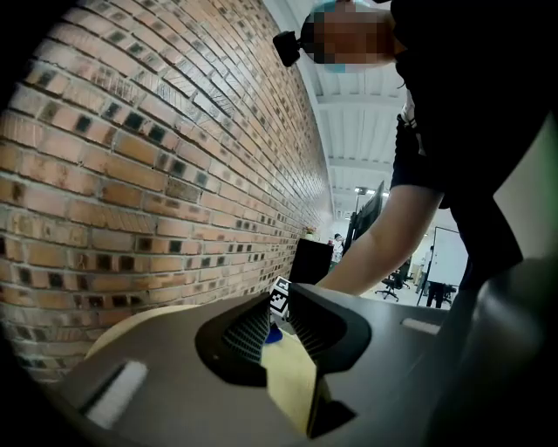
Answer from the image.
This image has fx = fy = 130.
Tell me how far into the scene the surface at [337, 228] sits, measured from the camera.

The surface at [337, 228] sits about 4.21 m away.

For this image, is the camera closer to the surface at [255, 269] or not, when compared with the surface at [223, 137]?

No.

2 m — is the surface at [313, 108] closer than that to the camera?

Yes.

